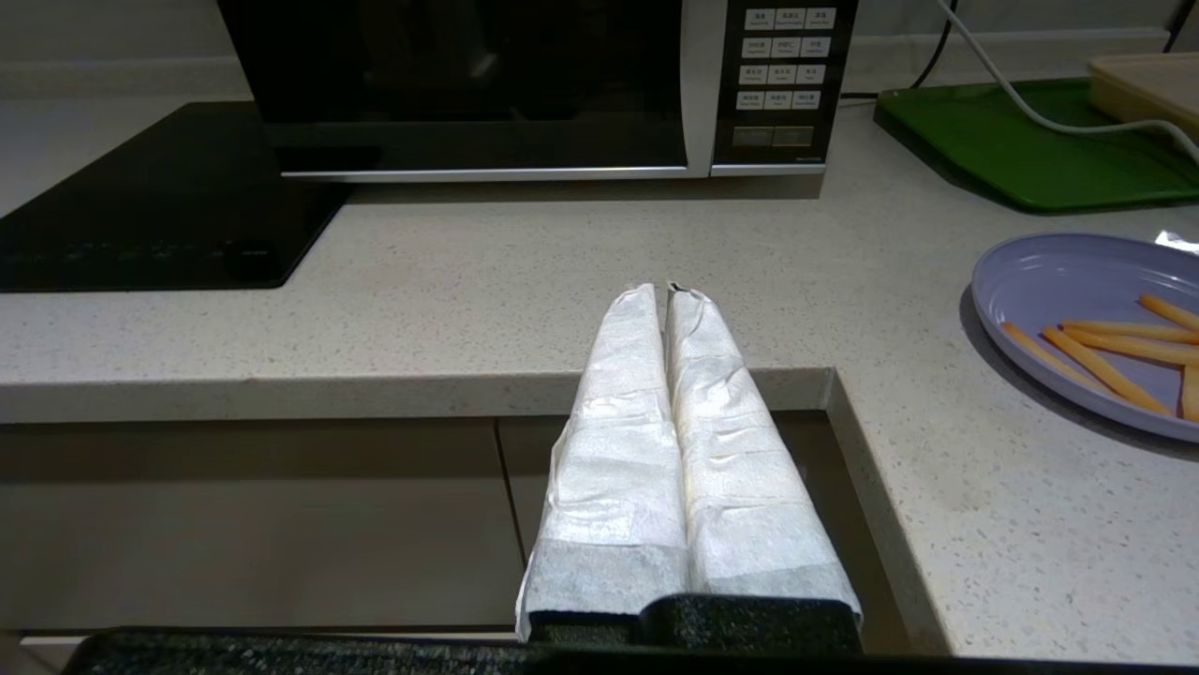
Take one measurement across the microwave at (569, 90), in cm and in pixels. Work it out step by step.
Actual size ≈ 46.7 cm
Edge pixels: (251, 90), (839, 90)
Size in the image = 839 - 251 = 588 px
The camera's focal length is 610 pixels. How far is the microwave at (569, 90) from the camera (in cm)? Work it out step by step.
Depth = focal length * actual size / size in the image = 610 * 46.7 / 588 = 48.4 cm
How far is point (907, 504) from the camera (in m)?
0.302
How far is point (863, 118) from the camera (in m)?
0.637
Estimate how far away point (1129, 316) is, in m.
0.397
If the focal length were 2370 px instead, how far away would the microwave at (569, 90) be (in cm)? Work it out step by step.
Depth = focal length * actual size / size in the image = 2370 * 46.7 / 588 = 188.2 cm
